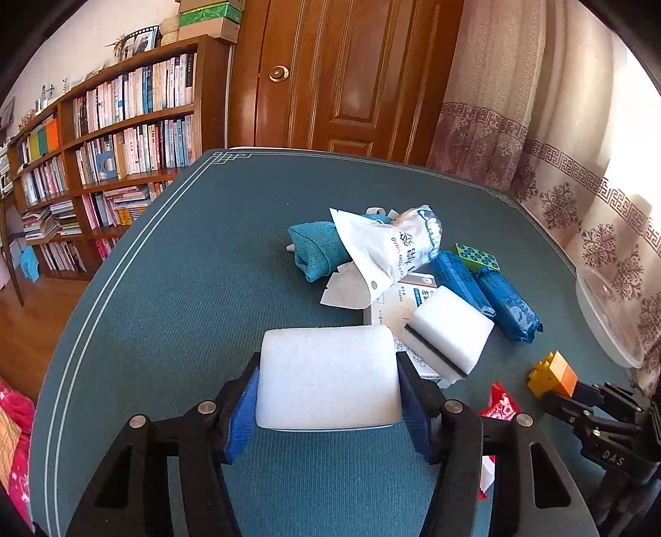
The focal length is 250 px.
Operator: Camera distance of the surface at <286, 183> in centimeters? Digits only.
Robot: 35.6
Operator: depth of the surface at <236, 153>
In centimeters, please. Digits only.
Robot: 44.7
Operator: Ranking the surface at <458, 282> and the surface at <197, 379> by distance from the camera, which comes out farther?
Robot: surface at <458, 282>
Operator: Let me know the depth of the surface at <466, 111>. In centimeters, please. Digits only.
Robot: 54.5
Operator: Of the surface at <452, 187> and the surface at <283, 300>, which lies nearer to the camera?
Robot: surface at <283, 300>
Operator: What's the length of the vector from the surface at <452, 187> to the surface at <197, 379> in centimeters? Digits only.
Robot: 55.0
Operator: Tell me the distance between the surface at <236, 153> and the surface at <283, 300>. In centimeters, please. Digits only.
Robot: 41.3
